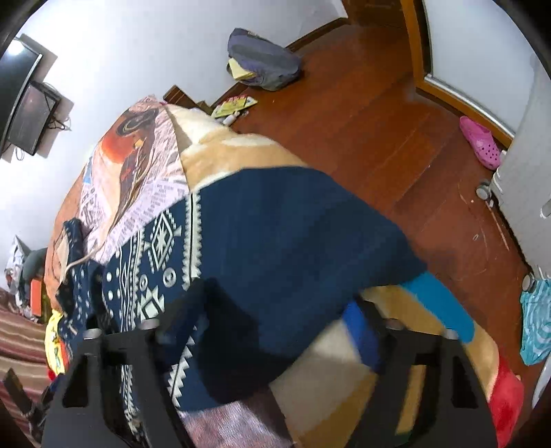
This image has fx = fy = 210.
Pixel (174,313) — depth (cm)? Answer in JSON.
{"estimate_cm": 7.5}

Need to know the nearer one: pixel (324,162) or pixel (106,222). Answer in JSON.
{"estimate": "pixel (106,222)"}

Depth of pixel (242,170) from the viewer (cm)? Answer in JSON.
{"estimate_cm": 15.7}

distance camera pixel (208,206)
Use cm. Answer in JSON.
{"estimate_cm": 14.8}

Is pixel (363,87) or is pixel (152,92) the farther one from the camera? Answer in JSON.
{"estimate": "pixel (152,92)"}

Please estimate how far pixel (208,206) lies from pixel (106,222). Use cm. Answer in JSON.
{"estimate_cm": 34.5}

